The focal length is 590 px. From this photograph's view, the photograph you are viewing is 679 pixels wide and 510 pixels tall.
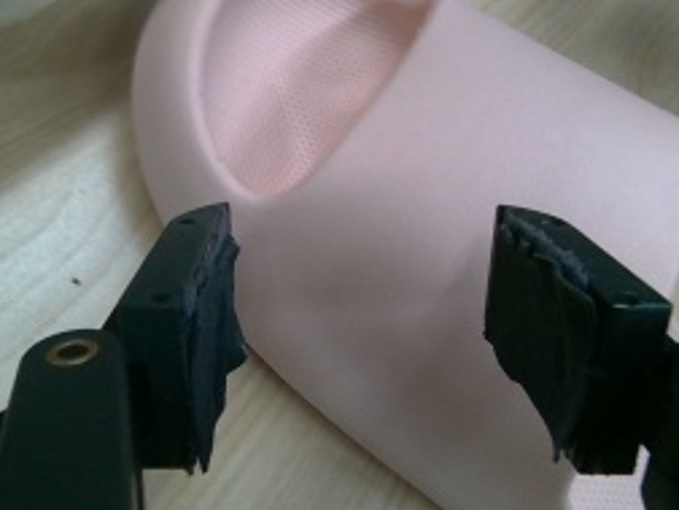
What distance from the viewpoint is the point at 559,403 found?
82mm

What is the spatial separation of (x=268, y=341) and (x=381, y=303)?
0.032 metres

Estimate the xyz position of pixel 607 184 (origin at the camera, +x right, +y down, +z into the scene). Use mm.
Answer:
(55, -15, 124)

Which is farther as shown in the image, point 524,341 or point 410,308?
point 410,308

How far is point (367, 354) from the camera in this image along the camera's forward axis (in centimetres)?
13.4

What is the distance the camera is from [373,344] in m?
0.133

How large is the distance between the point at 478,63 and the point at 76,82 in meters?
0.107

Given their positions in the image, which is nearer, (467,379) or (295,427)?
(467,379)

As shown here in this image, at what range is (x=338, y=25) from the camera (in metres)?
0.171

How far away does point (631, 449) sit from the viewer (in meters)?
0.079

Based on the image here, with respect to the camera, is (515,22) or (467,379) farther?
(515,22)

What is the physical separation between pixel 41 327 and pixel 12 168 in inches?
1.64

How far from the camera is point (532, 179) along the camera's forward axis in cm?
12.6

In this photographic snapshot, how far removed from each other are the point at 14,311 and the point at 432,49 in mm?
116

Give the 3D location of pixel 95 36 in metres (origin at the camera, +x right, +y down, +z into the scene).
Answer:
(-0.070, -0.063, 0.162)

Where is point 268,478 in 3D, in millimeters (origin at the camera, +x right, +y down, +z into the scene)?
(-18, 56, 146)

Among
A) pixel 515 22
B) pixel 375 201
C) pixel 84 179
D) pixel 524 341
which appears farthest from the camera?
pixel 515 22

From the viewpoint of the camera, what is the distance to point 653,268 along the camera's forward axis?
0.384 feet

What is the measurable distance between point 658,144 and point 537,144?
0.084 ft

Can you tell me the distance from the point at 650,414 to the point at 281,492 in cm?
9.7

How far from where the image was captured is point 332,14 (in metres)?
0.169

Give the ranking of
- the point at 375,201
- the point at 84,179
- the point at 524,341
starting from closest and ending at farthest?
1. the point at 524,341
2. the point at 375,201
3. the point at 84,179

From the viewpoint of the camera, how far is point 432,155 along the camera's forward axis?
0.128 m
